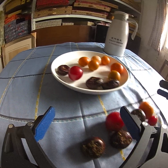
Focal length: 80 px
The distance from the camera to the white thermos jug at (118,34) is 36 centimetres.
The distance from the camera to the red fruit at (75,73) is 20 centimetres.
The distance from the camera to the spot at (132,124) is 7 centimetres.
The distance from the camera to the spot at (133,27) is 98 centimetres.
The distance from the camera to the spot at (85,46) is 52 centimetres.
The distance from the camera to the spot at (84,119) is 15 centimetres.
